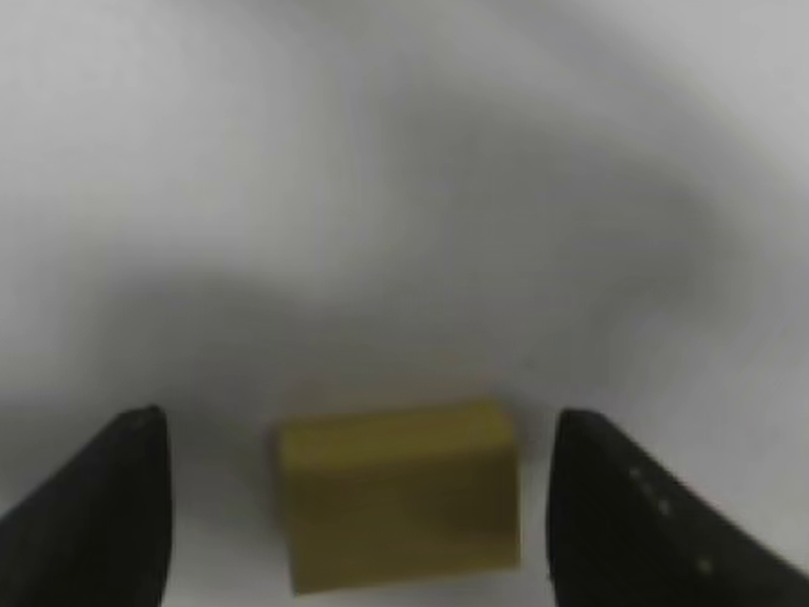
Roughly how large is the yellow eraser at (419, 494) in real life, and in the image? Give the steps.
True span: about 3.1 cm
Edges: (284, 508), (517, 484)
Span in pixels = sqrt((517 - 284)^2 + (508 - 484)^2) = 234 px
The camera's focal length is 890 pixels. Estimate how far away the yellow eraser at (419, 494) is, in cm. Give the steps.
Distance = focal length * true span / span in pixels = 890 * 3.1 / 234 = 11.8 cm
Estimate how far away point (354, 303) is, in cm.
12.1
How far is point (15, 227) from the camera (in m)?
0.11
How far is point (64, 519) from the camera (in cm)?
8.8
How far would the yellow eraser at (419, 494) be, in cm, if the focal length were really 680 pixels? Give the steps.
Distance = focal length * true span / span in pixels = 680 * 3.1 / 234 = 9.0 cm
